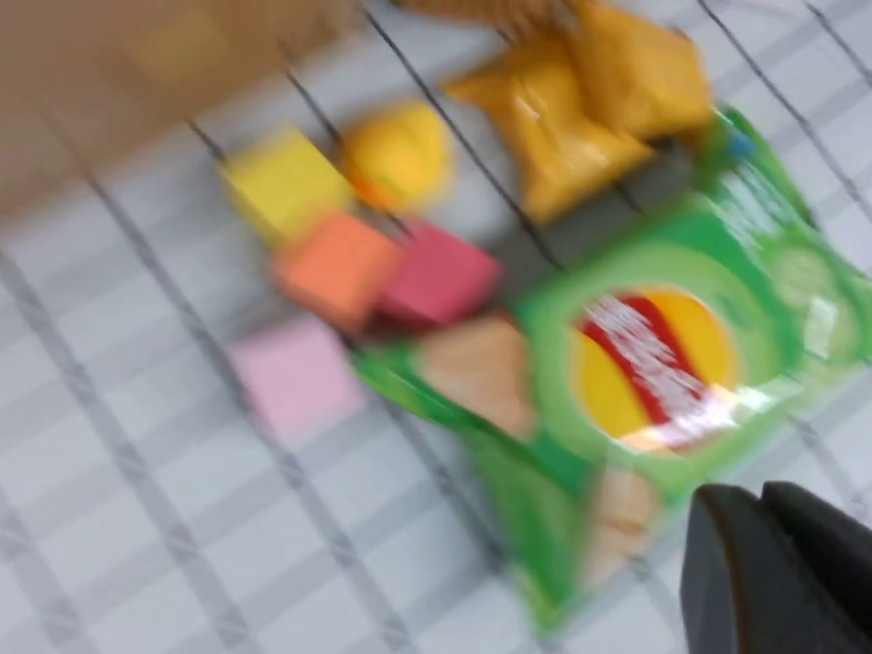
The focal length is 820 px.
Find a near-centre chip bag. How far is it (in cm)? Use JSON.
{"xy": [641, 374], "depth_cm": 31.7}
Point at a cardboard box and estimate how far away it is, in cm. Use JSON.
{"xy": [98, 74], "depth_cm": 30.4}
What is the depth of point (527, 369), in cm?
31.5
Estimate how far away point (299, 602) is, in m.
0.33
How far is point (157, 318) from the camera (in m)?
0.36
